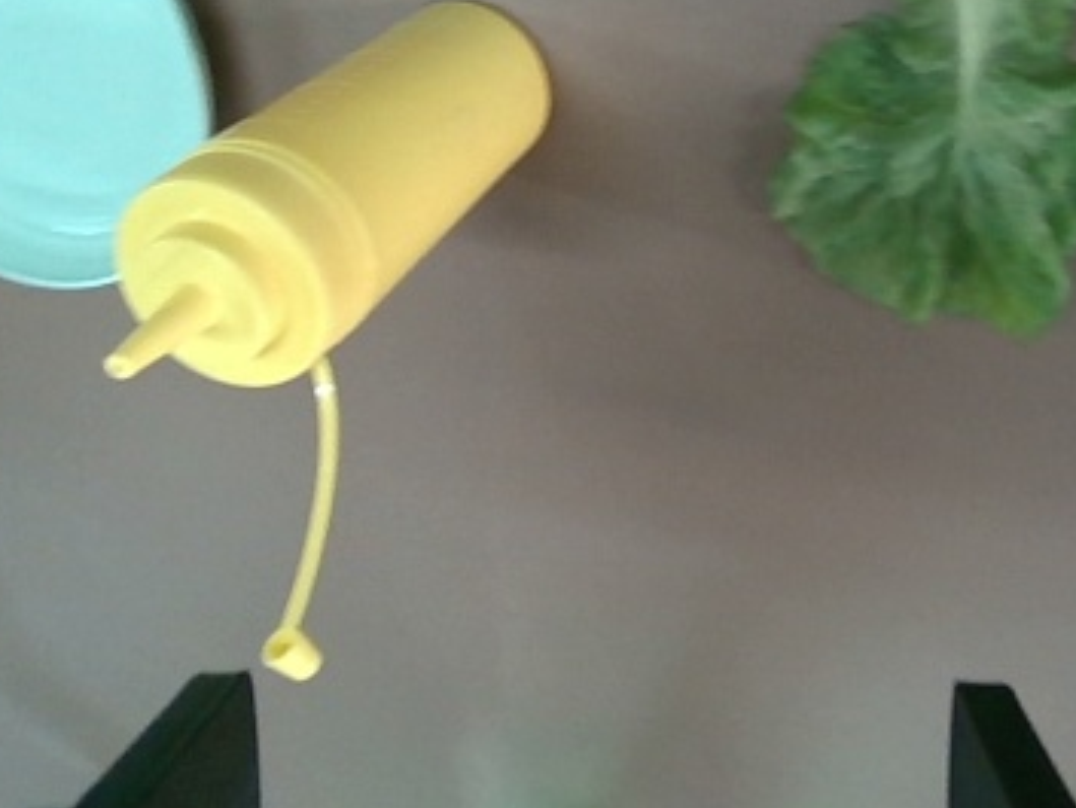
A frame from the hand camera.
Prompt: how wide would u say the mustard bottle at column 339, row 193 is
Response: 60 millimeters.

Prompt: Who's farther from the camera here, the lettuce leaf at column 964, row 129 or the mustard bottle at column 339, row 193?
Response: The lettuce leaf.

